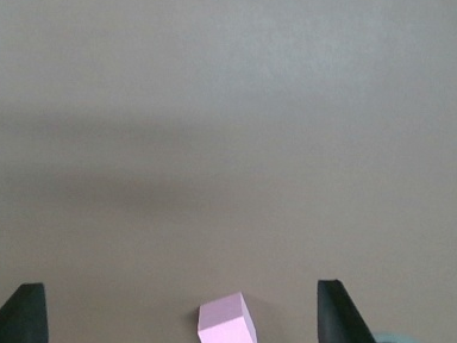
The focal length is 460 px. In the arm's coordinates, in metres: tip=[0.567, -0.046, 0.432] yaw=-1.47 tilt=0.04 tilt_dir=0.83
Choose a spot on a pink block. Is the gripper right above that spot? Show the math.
Pink block: pixel (225, 324)
Where the gripper would land: (210, 134)
Gap right in the image ≈ 0.017 m
Gap up in the image ≈ -0.225 m
Image right, in the arm's axes = (cos(yaw), sin(yaw)) = (cos(-1.47), sin(-1.47)) = (0.101, -0.995)
Image up, in the arm's axes = (-sin(yaw), cos(yaw)) = (0.995, 0.101)
Move = gap right × image right + gap up × image up = 0.017 × (0.101, -0.995) + (-0.225) × (0.995, 0.101) = (-0.222, -0.040) m
Target = tip + move = (0.567, -0.046) + (-0.222, -0.040) = (0.345, -0.086) m
Distance to move = √((-0.222)² + (-0.040)²) = 0.226 m
Lined up (within 0.02 m)? 0.226 ≥ 0.02, so no
